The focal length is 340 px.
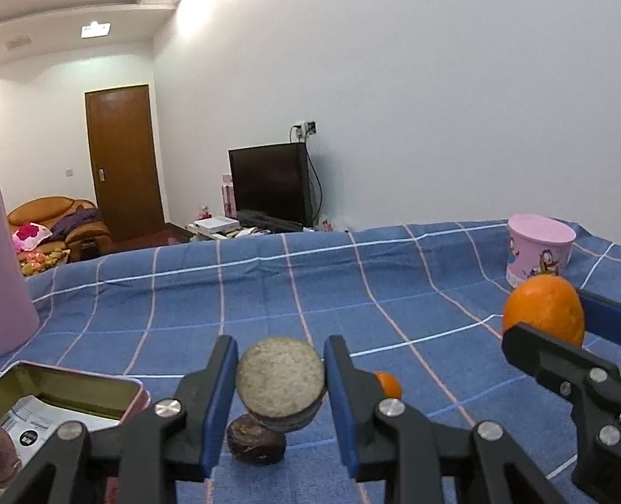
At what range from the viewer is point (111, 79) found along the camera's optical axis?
128.43 inches

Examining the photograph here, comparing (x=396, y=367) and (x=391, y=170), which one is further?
(x=391, y=170)

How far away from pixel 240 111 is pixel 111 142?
2.404m

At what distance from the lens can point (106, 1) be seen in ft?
7.245

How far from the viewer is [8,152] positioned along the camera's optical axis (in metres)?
2.555

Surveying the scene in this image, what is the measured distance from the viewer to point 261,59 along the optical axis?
6.040ft

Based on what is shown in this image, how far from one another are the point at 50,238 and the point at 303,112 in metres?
2.673

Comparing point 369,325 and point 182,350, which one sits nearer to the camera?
point 182,350

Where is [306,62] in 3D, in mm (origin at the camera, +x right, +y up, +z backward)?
(-4, 1014, -1566)

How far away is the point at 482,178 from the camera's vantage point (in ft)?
3.443

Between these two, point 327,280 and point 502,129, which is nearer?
point 327,280

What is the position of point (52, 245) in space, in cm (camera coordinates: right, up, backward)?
(-234.2, 7.8, -236.4)

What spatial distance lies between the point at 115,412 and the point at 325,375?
197 millimetres

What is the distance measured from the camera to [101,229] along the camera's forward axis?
276.5 centimetres

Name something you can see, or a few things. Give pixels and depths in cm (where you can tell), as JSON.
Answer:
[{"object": "open metal tin", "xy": [72, 378], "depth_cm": 19.1}, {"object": "small orange fruit", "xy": [387, 384]}, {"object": "round grey-brown fruit", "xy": [280, 378], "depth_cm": 10.6}, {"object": "table", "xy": [399, 280], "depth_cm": 41.3}, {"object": "dark wrinkled fruit", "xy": [256, 440], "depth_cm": 17.2}, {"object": "large orange", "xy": [543, 308], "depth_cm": 10.9}]

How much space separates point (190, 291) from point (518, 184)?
3.446ft

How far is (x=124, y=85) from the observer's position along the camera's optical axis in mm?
3406

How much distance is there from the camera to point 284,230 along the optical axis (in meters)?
1.809
